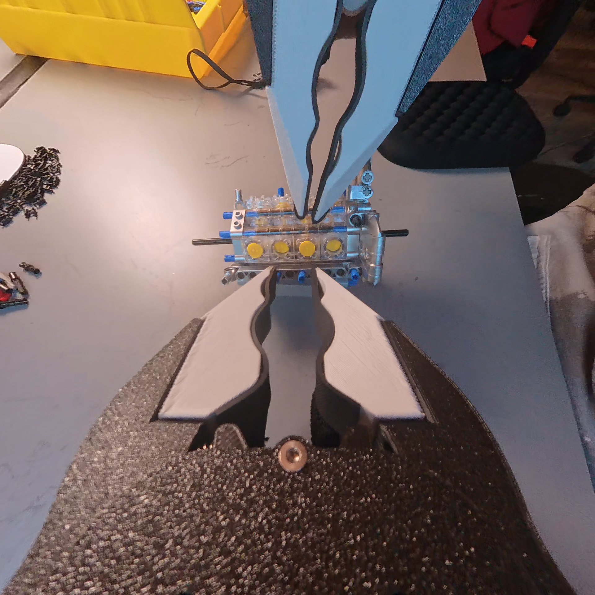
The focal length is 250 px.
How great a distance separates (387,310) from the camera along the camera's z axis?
20.3 cm

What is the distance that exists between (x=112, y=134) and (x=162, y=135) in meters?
0.06

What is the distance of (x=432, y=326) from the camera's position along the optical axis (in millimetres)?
197

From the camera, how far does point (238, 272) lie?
0.16m

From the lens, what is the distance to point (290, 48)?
0.10m

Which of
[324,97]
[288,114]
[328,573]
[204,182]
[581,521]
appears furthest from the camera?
[324,97]

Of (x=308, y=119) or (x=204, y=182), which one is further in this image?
(x=204, y=182)

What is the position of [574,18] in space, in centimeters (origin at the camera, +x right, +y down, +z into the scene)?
(212.3, -213.5, 191.2)

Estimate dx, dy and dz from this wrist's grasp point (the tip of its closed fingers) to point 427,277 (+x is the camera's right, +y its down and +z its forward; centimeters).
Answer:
(11.2, -0.3, 6.2)

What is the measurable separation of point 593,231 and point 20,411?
0.47 metres

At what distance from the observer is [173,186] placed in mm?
251

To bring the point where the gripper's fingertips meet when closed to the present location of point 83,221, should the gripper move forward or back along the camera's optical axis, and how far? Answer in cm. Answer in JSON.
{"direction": "forward", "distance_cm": 7.9}

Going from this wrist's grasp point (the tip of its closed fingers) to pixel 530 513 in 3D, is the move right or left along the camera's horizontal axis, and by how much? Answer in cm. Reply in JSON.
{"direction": "right", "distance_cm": 14.1}

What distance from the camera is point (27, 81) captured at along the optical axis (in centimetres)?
31.3

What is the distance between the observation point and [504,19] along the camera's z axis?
2.346 feet

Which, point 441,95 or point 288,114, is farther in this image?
point 441,95

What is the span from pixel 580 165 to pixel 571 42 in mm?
1297

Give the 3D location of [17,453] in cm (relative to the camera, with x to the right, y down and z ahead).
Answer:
(-17.8, 9.9, 15.9)

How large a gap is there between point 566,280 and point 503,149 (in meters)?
0.15

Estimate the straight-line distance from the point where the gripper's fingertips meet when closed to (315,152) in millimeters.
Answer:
189

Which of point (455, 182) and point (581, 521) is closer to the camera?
point (581, 521)

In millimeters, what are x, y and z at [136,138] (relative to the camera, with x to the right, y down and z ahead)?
(-179, -176, 277)

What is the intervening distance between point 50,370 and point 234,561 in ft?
0.72

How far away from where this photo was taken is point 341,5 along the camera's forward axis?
0.313 feet

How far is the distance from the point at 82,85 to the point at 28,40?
0.09 metres

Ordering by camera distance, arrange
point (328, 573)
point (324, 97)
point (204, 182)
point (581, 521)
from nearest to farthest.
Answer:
point (328, 573)
point (581, 521)
point (204, 182)
point (324, 97)

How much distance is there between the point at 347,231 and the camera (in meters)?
0.15
